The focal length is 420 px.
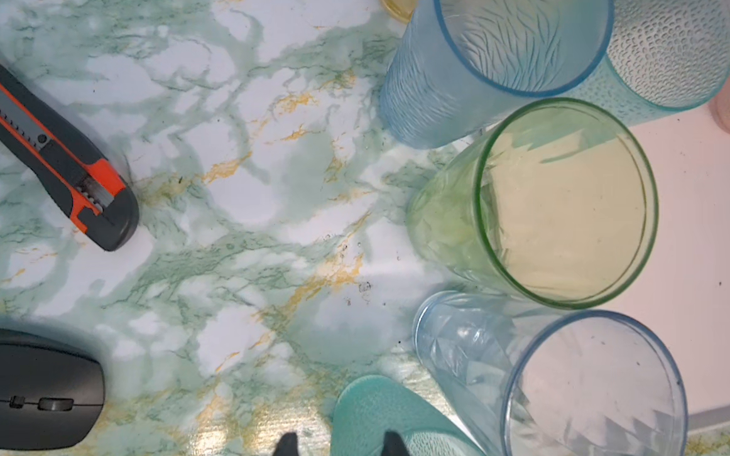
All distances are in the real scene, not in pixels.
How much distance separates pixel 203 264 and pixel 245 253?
0.096 ft

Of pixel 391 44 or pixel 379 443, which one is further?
pixel 391 44

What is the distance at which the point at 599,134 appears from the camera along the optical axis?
193 millimetres

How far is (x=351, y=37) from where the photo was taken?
1.022 ft

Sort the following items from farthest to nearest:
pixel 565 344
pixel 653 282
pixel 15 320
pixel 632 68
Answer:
pixel 653 282 > pixel 15 320 > pixel 632 68 > pixel 565 344

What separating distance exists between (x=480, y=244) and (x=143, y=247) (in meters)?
0.22

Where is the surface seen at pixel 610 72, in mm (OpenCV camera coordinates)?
(121, -73, 217)

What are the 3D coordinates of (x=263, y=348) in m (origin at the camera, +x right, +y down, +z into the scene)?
(-0.070, 0.077, 0.290)

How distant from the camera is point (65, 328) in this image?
26.5 cm

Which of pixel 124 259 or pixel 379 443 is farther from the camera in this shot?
pixel 124 259

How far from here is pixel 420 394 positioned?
31.0cm

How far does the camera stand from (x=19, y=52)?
26.5 cm

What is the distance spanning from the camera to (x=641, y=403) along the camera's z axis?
191 millimetres

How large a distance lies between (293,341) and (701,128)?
1.196 ft

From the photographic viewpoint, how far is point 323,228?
0.989 ft

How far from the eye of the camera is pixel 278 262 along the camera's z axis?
294 millimetres

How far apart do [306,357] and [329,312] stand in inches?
1.30

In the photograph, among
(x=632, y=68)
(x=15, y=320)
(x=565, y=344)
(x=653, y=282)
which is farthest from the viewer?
(x=653, y=282)

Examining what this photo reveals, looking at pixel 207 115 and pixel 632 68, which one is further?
pixel 207 115

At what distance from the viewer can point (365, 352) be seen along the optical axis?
0.30m

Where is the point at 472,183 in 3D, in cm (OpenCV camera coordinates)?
(4.3, -1.8, 17.6)

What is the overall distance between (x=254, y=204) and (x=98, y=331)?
12.9cm

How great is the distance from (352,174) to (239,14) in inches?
5.36
